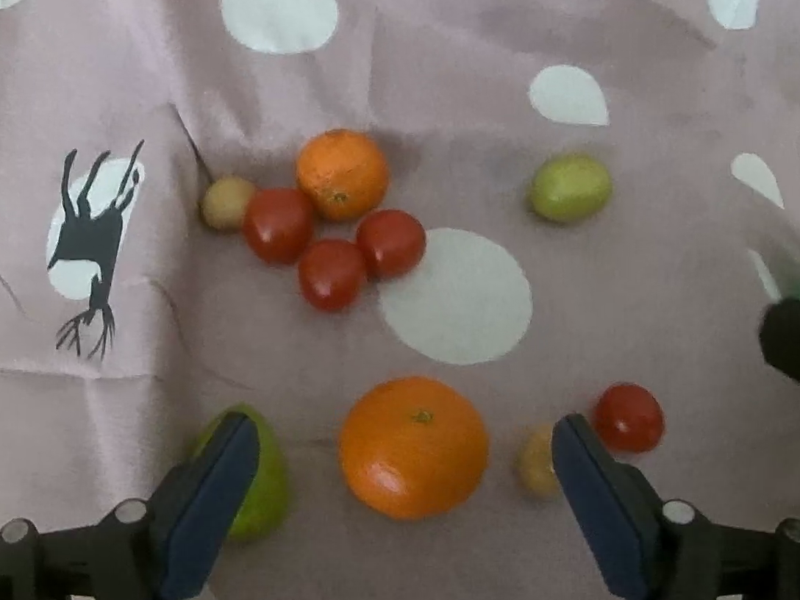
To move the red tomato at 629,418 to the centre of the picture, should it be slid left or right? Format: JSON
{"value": "left"}
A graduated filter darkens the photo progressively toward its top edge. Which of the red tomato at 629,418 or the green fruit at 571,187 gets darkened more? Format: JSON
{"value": "the green fruit"}
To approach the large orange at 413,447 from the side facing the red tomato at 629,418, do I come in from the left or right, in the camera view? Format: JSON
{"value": "right"}
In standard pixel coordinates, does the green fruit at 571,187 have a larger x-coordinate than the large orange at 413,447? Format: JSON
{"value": "yes"}
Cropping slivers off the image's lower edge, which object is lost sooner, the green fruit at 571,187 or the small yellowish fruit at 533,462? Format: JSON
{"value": "the small yellowish fruit"}
